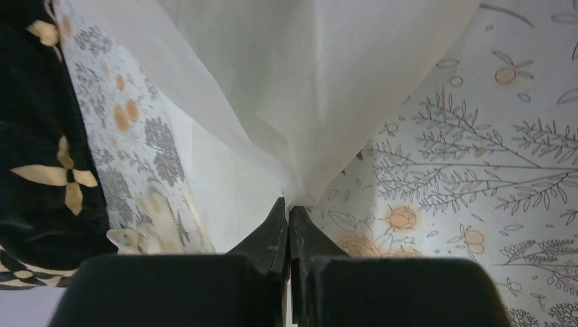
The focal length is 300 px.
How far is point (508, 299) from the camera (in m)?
0.182
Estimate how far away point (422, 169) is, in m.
0.189
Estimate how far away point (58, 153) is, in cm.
48.4
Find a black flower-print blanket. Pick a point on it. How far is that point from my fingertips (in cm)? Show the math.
Where the fingertips would meet: pixel (290, 203), depth: about 14.9 cm
Black flower-print blanket: pixel (53, 207), depth: about 48.8 cm
Ahead = object depth - fingertip depth = 48.8 - 14.9 = 33.9 cm
Right of the fingertips: about -39.8 cm
Down from the fingertips: about 5.0 cm
Straight-line distance = sqrt(ahead^2 + right^2 + down^2) = sqrt(33.9^2 + (-39.8)^2 + 5.0^2) = 52.5 cm
